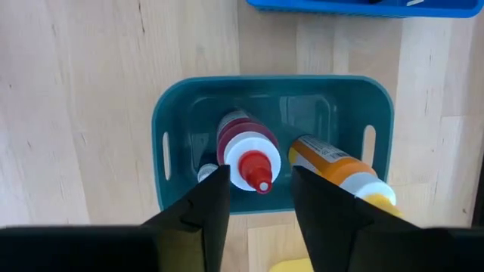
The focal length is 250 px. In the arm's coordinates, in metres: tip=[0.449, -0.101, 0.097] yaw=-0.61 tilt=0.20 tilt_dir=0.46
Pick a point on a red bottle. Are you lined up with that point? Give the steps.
Red bottle: pixel (246, 157)
Where the gripper would land: (265, 176)
Offset right in the picture ≈ -0.009 m
Offset up in the picture ≈ 0.007 m
Picture right, in the arm's axes = (cos(yaw), sin(yaw)) = (cos(-0.61), sin(-0.61)) = (0.820, -0.573)
Picture up, in the arm's axes = (-sin(yaw), cos(yaw)) = (0.573, 0.820)
Move = offset right × picture right + offset up × picture up = -0.009 × (0.820, -0.573) + 0.007 × (0.573, 0.820) = (-0.003, 0.011) m
Goal = tip + move = (0.449, -0.101) + (-0.003, 0.011) = (0.446, -0.090) m
Length of the move = √((-0.003)² + 0.011²) = 0.011 m
Lined up (within 0.02 m)? 0.011 < 0.02, so yes
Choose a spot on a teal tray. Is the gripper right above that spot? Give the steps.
Teal tray: pixel (173, 120)
Where the gripper would land: (265, 176)
Offset right in the picture ≈ -0.053 m
Offset up in the picture ≈ 0.015 m
Picture right, in the arm's axes = (cos(yaw), sin(yaw)) = (cos(-0.61), sin(-0.61)) = (0.820, -0.573)
Picture up, in the arm's axes = (-sin(yaw), cos(yaw)) = (0.573, 0.820)
Move = offset right × picture right + offset up × picture up = -0.053 × (0.820, -0.573) + 0.015 × (0.573, 0.820) = (-0.035, 0.043) m
Goal = tip + move = (0.449, -0.101) + (-0.035, 0.043) = (0.414, -0.058) m
Length of the move = √((-0.035)² + 0.043²) = 0.055 m
Lined up (within 0.02 m)? 0.055 ≥ 0.02, so no
